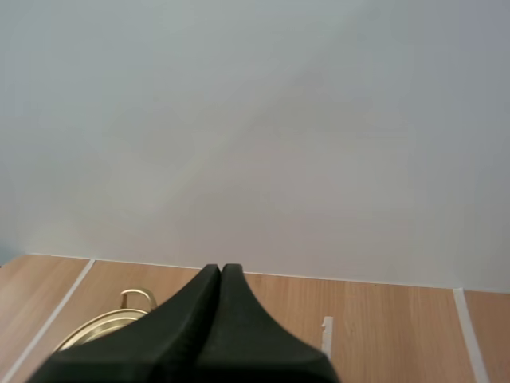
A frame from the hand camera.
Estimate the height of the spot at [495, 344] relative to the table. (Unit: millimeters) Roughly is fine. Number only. 0
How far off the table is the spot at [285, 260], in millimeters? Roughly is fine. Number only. 40
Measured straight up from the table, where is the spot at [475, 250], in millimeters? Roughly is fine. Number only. 80
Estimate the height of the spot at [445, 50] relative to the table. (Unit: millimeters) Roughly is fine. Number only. 312
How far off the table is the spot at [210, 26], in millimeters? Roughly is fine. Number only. 357
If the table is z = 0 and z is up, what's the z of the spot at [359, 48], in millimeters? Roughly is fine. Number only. 322
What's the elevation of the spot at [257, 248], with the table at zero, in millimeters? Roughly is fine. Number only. 65
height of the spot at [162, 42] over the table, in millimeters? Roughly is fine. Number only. 352
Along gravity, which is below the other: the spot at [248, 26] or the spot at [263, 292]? spot at [263, 292]
